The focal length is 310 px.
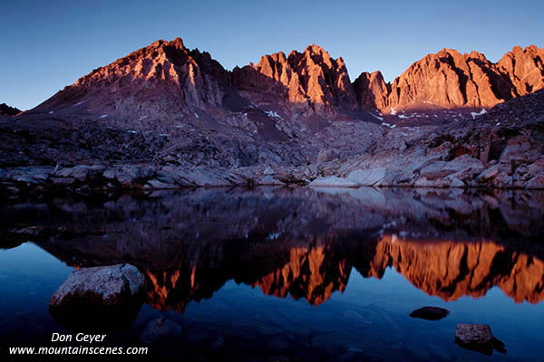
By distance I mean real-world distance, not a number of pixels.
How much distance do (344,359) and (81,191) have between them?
49.8 m

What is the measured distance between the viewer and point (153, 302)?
678 centimetres

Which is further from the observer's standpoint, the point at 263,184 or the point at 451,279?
the point at 263,184

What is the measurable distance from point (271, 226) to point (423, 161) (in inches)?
1888

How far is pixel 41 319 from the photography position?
6004 millimetres

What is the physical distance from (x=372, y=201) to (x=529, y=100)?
1948 inches

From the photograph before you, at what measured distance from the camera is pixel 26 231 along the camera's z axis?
47.8ft

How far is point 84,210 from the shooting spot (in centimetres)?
2361

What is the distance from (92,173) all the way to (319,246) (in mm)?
46915

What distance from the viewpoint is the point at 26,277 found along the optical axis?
8.73 metres

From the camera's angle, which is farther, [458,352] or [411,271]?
[411,271]

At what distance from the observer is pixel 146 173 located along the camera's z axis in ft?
174

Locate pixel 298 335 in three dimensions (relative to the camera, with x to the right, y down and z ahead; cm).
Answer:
(48, 278, 550)

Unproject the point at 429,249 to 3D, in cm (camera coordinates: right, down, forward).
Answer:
(573, 250, 1116)

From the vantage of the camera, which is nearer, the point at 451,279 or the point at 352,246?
the point at 451,279

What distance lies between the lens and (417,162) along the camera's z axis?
56.2 m

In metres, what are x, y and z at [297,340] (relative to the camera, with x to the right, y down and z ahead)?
(0.45, 2.78, 5.31)

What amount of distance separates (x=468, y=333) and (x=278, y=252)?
21.8 ft

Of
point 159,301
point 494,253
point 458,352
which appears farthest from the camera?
point 494,253

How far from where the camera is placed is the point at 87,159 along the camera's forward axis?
6475 centimetres

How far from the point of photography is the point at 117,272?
269 inches

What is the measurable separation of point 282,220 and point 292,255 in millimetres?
8026

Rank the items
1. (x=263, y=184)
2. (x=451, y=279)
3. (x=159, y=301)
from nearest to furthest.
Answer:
(x=159, y=301) < (x=451, y=279) < (x=263, y=184)
